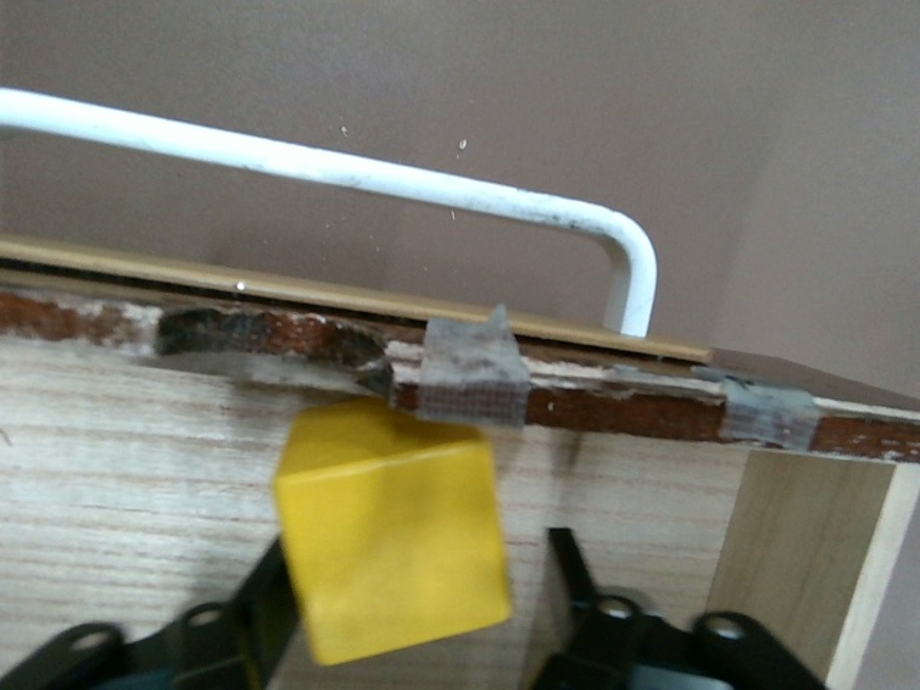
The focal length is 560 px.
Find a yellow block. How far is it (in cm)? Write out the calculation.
Location: (394, 546)
Edges: (282, 541), (497, 510)
Size in the image = √((497 - 282)² + (541 - 510)²) = 217 px
Physical size ≈ 4.8 cm
Distance from the camera = focal length · physical size / size in the image = 560 · 4.8 / 217 = 12.4 cm
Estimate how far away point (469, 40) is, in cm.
25.0
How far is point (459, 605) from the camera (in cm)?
13.0
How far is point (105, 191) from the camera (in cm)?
24.4
